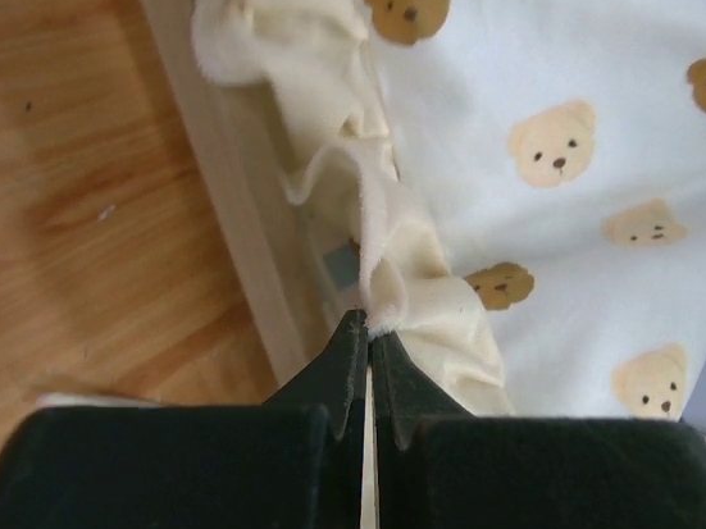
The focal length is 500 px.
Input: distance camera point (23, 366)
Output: 0.233 metres from the camera.
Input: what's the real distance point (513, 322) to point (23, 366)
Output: Close to 0.223 metres.
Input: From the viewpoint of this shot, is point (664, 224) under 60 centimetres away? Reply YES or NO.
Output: YES
